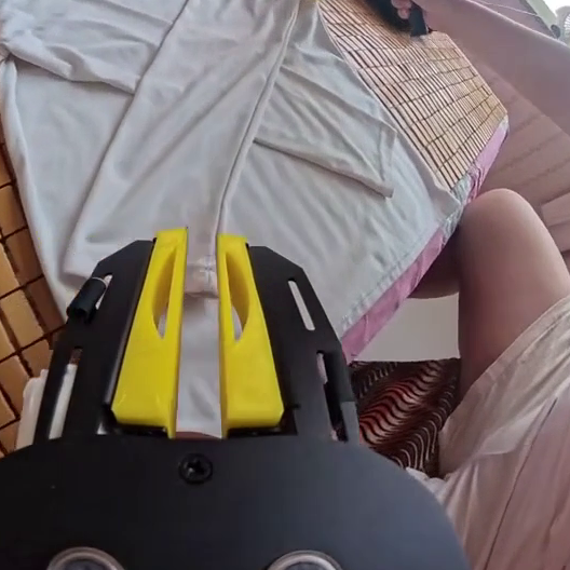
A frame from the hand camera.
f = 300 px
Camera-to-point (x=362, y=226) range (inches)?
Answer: 13.8 inches
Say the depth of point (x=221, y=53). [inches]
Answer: 11.9 inches
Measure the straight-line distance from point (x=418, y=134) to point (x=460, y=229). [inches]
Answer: 7.8 inches
